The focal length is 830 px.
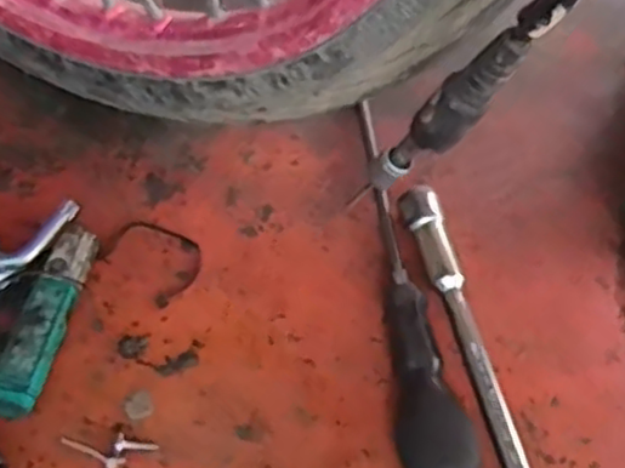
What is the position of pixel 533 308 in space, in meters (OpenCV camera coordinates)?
(0.117, 0.040, 0.444)

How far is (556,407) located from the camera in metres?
0.415

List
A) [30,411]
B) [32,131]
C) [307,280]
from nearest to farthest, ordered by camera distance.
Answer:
[30,411] < [307,280] < [32,131]

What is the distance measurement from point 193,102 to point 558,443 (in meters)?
0.257

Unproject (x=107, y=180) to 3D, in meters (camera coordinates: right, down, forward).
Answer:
(-0.118, -0.031, 0.478)

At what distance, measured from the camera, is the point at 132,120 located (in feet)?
1.667

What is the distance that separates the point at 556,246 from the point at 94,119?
285 mm

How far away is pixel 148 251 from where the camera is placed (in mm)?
454

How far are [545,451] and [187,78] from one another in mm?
263

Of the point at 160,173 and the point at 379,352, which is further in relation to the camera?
the point at 160,173

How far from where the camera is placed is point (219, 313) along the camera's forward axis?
1.438 ft

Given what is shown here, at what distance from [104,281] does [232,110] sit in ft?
0.374

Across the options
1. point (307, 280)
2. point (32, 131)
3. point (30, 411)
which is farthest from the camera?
point (32, 131)

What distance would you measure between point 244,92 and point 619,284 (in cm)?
22.7

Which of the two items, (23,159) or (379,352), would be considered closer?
(379,352)

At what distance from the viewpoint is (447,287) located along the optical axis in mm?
430

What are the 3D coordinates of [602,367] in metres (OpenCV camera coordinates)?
(0.148, 0.069, 0.428)

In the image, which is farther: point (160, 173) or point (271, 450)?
point (160, 173)

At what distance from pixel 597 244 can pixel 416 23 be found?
0.633ft

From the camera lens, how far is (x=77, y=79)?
0.485m

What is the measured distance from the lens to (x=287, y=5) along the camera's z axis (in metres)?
0.401

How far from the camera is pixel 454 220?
47.3cm

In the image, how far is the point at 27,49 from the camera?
1.609 feet
